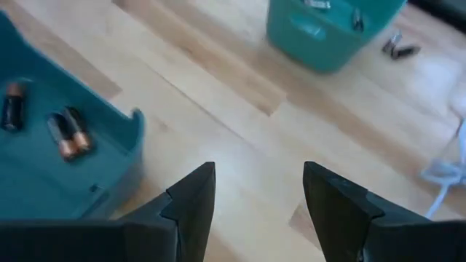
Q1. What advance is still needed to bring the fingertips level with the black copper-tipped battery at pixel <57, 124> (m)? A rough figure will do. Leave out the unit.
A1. 0.12

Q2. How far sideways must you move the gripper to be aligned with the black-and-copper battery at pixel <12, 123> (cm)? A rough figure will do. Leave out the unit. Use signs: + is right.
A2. -23

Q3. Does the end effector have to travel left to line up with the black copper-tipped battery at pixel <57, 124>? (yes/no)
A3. yes

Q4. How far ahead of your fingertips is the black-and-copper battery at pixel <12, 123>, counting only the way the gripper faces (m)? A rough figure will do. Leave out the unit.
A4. 0.12

